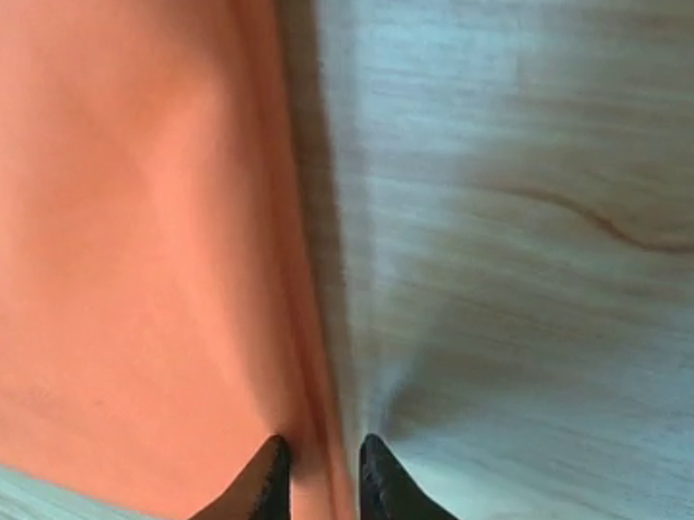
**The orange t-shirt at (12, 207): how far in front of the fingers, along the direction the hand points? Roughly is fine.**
About 4 cm.

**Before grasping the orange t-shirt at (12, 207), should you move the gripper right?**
No.

